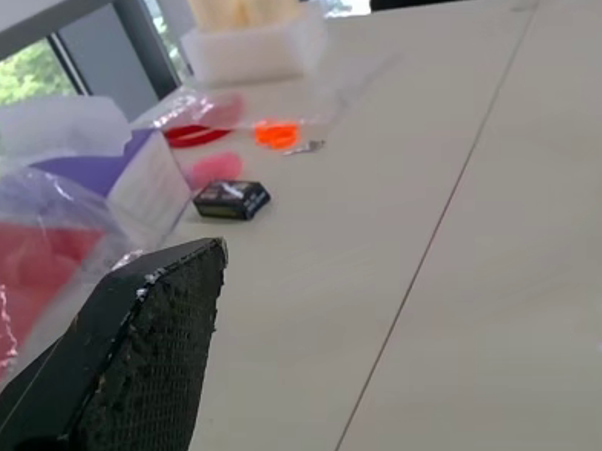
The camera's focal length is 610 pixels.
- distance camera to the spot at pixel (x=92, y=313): 73 millimeters
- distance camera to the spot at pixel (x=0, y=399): 66 millimeters
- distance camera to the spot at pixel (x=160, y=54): 986 millimeters
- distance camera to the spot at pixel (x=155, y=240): 382 millimeters
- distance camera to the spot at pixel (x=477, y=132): 409 millimeters
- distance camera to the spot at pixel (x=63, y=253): 309 millimeters
